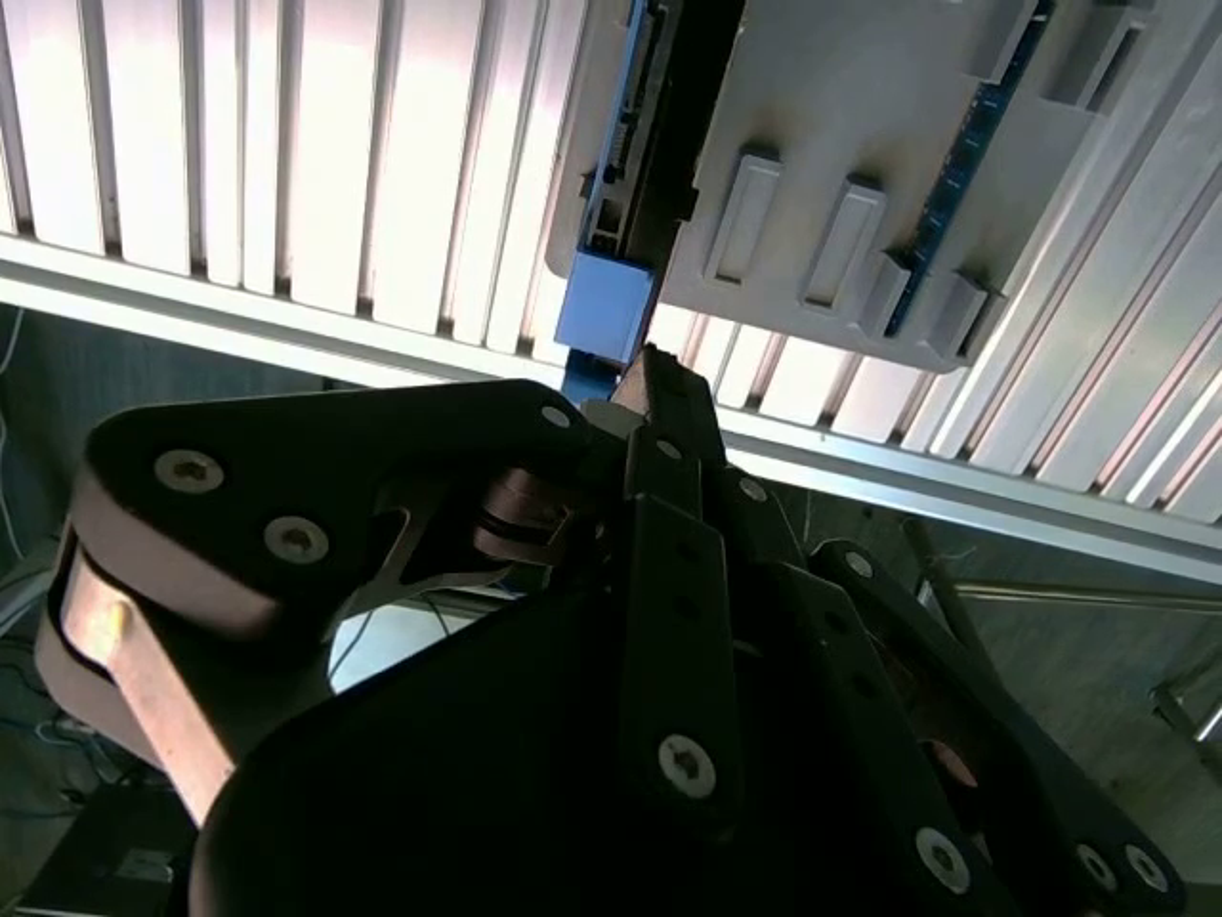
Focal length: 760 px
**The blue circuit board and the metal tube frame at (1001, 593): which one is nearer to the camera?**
blue circuit board

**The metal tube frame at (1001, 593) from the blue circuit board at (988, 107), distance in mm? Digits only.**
1153

